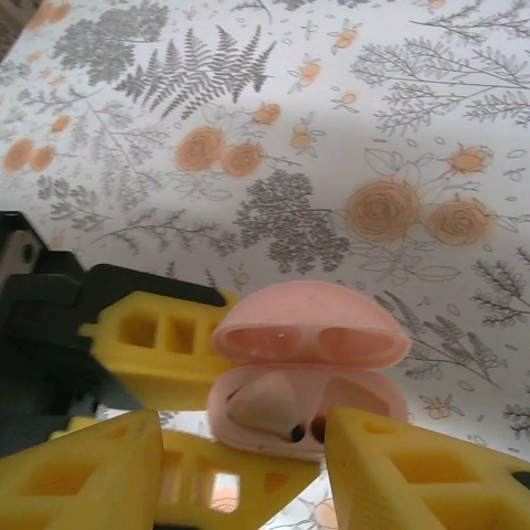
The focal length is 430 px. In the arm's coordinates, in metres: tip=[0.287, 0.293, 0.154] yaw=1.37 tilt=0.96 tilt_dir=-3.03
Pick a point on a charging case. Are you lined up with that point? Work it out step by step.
Charging case: at (307, 331)
Going straight down, the gripper lands at: (257, 431)
Offset right in the image ≈ 0.014 m
Offset up in the image ≈ 0.021 m
Image right, in the arm's axes = (cos(yaw), sin(yaw)) = (cos(1.37), sin(1.37)) = (0.199, 0.980)
Image up, in the arm's axes = (-sin(yaw), cos(yaw)) = (-0.980, 0.199)
Move = offset right * image right + offset up * image up = 0.014 * (0.199, 0.980) + 0.021 * (-0.980, 0.199) = (-0.018, 0.018) m
Goal = tip + move = (0.287, 0.293) + (-0.018, 0.018) = (0.269, 0.311) m
Length of the move = sqrt((-0.018)^2 + 0.018^2) = 0.025 m
Lined up (within 0.02 m)? 0.025 >= 0.02, so no
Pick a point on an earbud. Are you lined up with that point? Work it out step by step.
Earbud: at (261, 403)
Going straight down, the gripper lands at: (257, 431)
Offset right in the image ≈ 0.001 m
Offset up in the image ≈ 0.005 m
Image right, in the arm's axes = (cos(yaw), sin(yaw)) = (cos(1.37), sin(1.37)) = (0.199, 0.980)
Image up, in the arm's axes = (-sin(yaw), cos(yaw)) = (-0.980, 0.199)
Move = offset right * image right + offset up * image up = 0.001 * (0.199, 0.980) + 0.005 * (-0.980, 0.199) = (-0.005, 0.002) m
Goal = tip + move = (0.287, 0.293) + (-0.005, 0.002) = (0.282, 0.295) m
Length of the move = sqrt((-0.005)^2 + 0.002^2) = 0.005 m
Lined up (within 0.02 m)? 0.005 < 0.02, so yes
